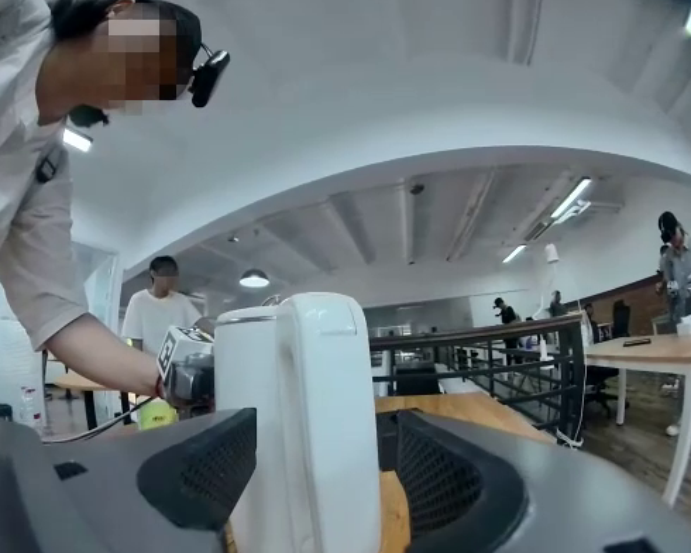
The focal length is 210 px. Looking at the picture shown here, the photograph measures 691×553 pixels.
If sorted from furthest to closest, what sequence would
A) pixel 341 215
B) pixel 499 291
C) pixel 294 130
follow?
pixel 499 291 > pixel 341 215 > pixel 294 130

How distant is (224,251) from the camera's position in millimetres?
4752

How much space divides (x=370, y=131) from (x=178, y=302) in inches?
77.47

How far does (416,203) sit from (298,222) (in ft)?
8.034

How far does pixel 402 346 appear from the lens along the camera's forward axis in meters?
1.115

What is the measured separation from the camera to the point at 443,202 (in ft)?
13.735

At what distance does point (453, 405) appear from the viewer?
605 mm

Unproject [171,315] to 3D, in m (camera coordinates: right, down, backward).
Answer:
(-1.222, 0.242, -1.199)

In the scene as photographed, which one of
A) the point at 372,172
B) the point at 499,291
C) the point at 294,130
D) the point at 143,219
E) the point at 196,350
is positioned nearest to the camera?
the point at 196,350

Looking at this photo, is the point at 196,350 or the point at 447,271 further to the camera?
the point at 447,271

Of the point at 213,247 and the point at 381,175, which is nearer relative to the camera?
the point at 381,175

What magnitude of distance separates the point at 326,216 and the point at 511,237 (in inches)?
197.09

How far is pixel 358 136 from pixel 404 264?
5159mm

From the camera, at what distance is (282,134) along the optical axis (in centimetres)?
187.6

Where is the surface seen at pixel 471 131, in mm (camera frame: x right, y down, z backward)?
(936, -1079, -1353)

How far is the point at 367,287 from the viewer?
647.1cm

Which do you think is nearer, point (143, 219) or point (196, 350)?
point (196, 350)

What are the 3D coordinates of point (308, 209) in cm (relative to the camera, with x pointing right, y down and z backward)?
(-70.9, -131.8, -408.9)

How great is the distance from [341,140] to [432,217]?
11.924 ft

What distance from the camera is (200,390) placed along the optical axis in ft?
0.644

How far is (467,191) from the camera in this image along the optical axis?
379.4cm

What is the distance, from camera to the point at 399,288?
626.4 cm

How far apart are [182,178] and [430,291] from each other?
20.307 feet
